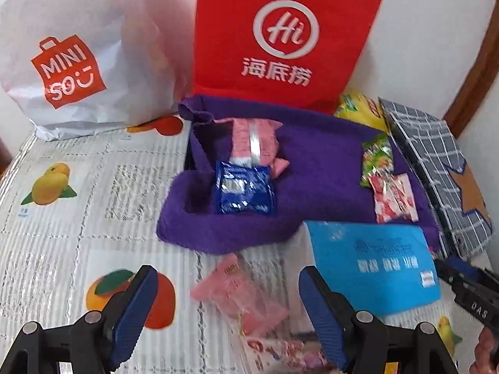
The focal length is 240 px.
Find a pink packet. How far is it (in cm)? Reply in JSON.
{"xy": [229, 286], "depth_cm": 18.1}
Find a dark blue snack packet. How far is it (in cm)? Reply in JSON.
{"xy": [242, 189], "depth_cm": 23.4}
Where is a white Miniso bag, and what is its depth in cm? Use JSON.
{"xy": [77, 53], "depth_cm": 18.5}
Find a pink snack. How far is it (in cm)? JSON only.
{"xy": [242, 154], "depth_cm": 24.1}
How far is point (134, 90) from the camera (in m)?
0.256
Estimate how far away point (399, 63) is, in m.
0.337
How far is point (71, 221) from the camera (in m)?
0.213
